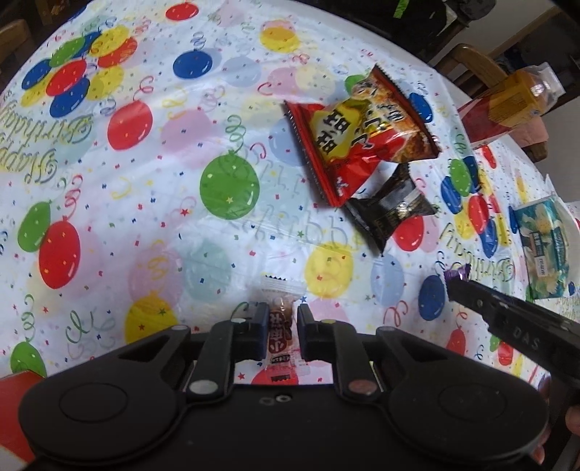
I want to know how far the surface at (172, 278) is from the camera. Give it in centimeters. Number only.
17.0

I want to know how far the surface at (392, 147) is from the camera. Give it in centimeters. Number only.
18.0

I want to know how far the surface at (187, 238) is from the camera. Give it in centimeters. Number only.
17.8

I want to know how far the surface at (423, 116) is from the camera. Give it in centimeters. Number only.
27.8

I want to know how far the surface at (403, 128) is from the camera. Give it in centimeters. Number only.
17.3

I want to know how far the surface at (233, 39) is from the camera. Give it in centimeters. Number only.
22.0

